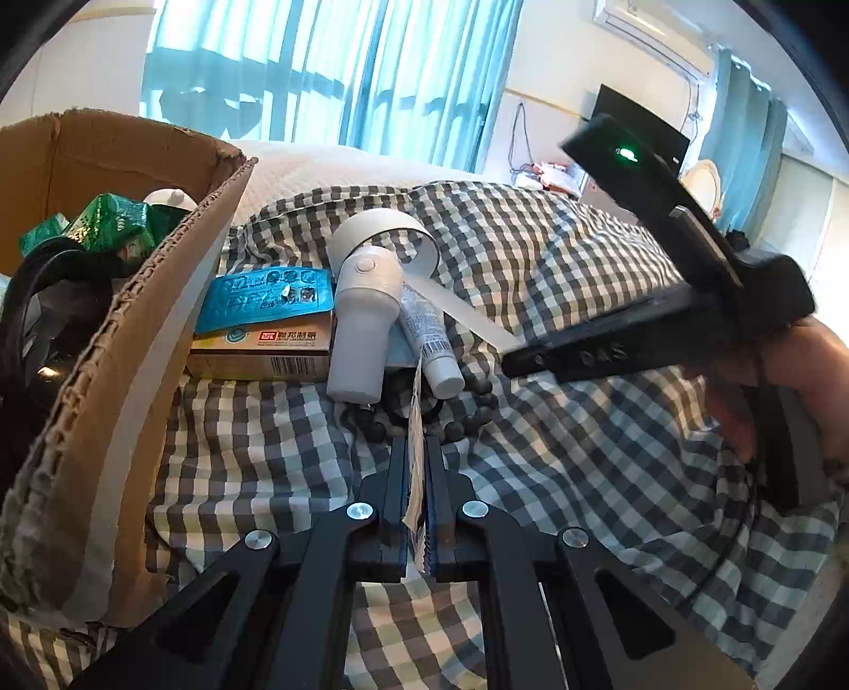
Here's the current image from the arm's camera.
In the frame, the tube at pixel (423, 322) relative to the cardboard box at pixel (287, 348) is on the right.
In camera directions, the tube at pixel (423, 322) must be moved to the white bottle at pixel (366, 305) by 34 mm to the left, 9 mm up and 18 mm back.
